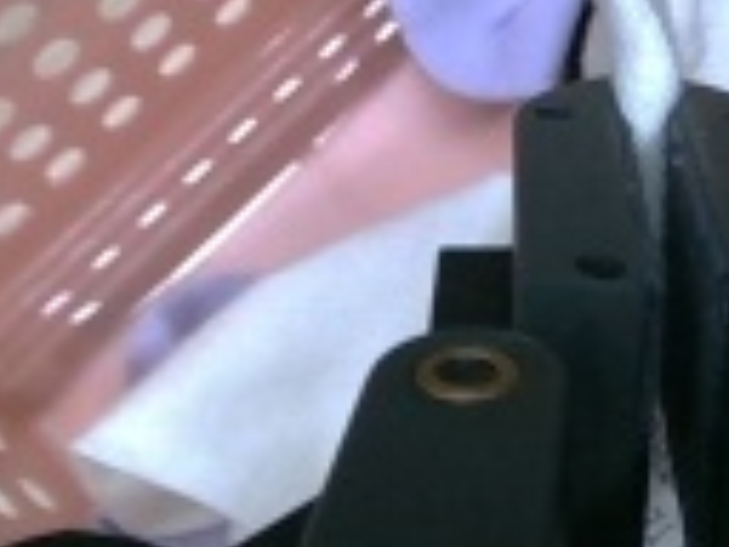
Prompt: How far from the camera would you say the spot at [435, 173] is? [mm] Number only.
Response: 263

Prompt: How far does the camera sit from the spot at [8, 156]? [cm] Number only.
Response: 23.8

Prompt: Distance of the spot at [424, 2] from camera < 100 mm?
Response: no

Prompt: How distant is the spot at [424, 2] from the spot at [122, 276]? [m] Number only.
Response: 0.086

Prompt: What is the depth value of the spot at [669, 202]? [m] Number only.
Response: 0.109

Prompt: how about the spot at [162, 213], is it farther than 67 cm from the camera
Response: no

